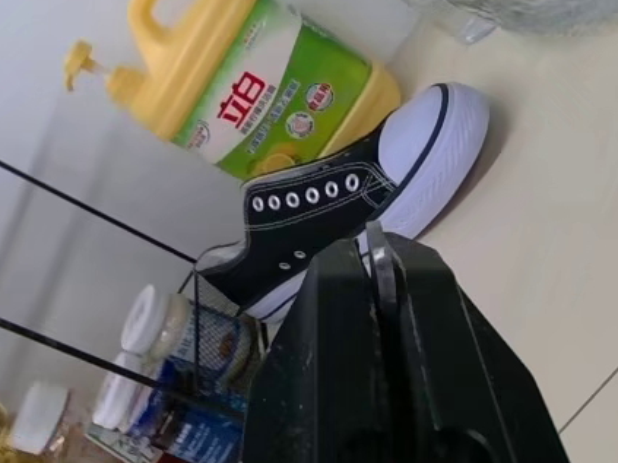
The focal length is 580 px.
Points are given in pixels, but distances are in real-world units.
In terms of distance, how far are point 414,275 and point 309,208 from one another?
0.316 meters

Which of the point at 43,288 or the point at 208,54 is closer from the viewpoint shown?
the point at 208,54

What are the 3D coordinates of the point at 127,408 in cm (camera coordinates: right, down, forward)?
(-13.9, 13.5, 44.6)

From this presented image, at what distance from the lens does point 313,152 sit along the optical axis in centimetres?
46.6

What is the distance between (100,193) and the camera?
1.851 feet

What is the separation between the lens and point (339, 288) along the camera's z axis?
0.078 meters

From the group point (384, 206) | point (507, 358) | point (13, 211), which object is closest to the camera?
point (507, 358)

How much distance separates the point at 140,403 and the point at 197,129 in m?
0.210

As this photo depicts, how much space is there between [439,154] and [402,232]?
58mm

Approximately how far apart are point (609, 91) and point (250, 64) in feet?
0.825

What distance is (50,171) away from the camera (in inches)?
21.60

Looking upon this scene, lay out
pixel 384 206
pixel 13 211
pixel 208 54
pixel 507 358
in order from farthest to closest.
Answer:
1. pixel 13 211
2. pixel 208 54
3. pixel 384 206
4. pixel 507 358

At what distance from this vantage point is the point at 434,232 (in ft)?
1.169

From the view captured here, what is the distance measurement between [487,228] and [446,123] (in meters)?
0.064

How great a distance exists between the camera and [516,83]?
1.164 ft

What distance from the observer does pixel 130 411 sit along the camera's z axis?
0.436 m

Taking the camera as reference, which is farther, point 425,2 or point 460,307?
point 425,2

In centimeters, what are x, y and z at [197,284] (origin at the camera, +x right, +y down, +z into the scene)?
(-9.8, 4.6, 50.9)

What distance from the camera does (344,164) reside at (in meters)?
0.374

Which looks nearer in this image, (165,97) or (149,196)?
(165,97)

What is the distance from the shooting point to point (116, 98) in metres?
0.459

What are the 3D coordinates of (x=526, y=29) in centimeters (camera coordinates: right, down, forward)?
(12.8, -11.9, 33.3)

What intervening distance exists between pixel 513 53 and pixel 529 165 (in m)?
0.106
